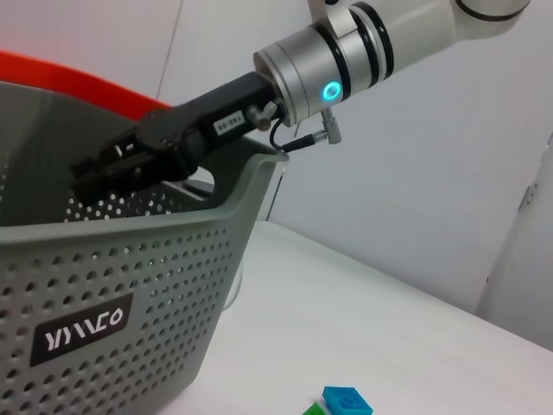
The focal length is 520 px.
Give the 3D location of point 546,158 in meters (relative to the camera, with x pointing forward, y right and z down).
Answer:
(0.807, 0.418, -0.079)

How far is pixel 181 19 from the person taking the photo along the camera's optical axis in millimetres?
601

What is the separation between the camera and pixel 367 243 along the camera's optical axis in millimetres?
931

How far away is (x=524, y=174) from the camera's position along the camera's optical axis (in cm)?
82.0

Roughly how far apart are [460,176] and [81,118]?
2.002 ft

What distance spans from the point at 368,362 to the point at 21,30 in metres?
0.46

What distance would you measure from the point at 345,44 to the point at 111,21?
10.63 inches

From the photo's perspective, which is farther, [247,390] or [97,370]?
[247,390]

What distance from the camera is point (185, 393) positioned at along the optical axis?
406 millimetres

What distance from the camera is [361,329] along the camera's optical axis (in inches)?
25.06

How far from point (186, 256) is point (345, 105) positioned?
67.4 cm

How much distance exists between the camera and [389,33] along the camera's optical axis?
36.8 centimetres

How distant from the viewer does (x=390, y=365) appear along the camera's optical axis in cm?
56.9

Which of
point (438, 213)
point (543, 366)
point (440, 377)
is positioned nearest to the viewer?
point (440, 377)

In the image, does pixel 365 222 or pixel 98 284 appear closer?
pixel 98 284

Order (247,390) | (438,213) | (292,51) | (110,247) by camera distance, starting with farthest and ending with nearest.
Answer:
(438,213) > (247,390) > (292,51) > (110,247)

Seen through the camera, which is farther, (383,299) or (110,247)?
(383,299)

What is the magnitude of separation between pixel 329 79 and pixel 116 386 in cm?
24.0

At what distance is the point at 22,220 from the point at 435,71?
66.1cm

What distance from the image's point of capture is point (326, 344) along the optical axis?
0.57 metres

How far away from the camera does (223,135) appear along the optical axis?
0.37 m

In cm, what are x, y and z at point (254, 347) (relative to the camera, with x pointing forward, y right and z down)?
(51.1, -1.6, 13.2)

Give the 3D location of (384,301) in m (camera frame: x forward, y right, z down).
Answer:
(0.767, 0.165, 0.132)
